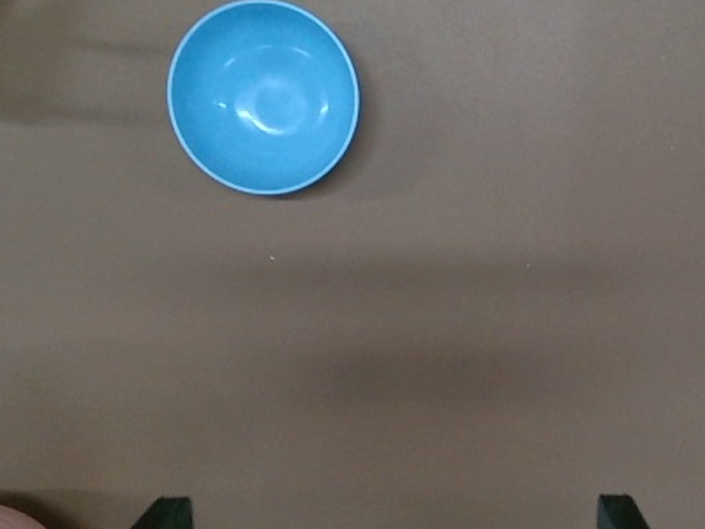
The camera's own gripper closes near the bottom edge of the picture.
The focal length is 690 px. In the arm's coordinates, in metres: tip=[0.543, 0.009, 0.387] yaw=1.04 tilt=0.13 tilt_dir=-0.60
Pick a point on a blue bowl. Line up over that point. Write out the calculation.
Blue bowl: pixel (265, 101)
Spot straight below the gripper: (432, 223)
Error right in the image ≈ -0.125 m
Error up in the image ≈ 0.098 m
Image right, in the arm's axes = (cos(yaw), sin(yaw)) = (cos(1.04), sin(1.04)) = (0.506, 0.862)
Image up, in the arm's axes = (-sin(yaw), cos(yaw)) = (-0.862, 0.506)
Move = error right × image right + error up × image up = -0.125 × (0.506, 0.862) + 0.098 × (-0.862, 0.506) = (-0.148, -0.058) m
Target = tip + move = (0.543, 0.009) + (-0.148, -0.058) = (0.395, -0.049) m
Length of the move = √((-0.148)² + (-0.058)²) = 0.159 m
Lined up before the move (within 0.02 m)? 0.159 ≥ 0.02, so no
